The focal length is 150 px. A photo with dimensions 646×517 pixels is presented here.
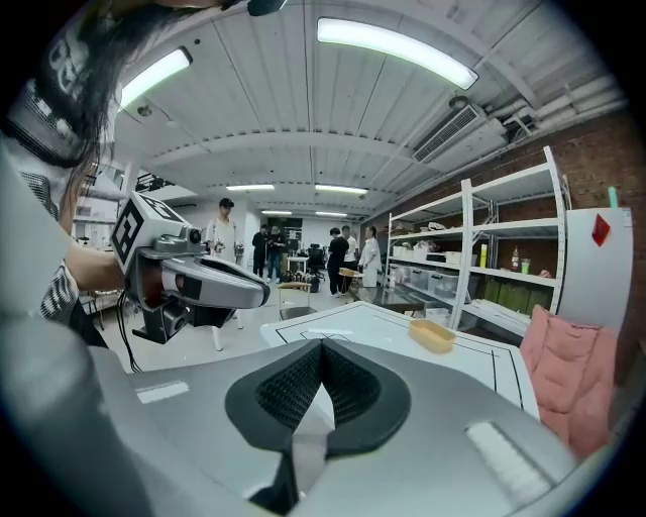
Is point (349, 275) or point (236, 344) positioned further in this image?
point (349, 275)

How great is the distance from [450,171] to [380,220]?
3546 mm

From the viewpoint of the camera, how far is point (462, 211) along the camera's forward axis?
1891 millimetres

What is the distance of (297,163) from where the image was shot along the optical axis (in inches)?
119.12

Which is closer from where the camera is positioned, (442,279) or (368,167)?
(442,279)

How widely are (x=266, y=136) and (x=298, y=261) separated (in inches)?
130.74

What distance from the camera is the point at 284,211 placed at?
5621mm

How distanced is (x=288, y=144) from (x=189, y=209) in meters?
5.174

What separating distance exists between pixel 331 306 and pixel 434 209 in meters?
2.570

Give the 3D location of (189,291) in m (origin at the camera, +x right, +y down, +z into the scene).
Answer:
(-0.127, 0.030, 0.115)

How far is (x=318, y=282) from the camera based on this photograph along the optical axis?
12.551 feet

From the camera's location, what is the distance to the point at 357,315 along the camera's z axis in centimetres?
69.0

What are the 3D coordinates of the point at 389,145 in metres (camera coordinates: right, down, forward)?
(1.111, -1.930, 2.104)

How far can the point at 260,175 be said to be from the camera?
3546 mm

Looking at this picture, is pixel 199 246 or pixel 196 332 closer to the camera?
pixel 199 246

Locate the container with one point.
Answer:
(433,334)

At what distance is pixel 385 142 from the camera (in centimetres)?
209.3

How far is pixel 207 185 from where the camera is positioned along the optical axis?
12.473 ft
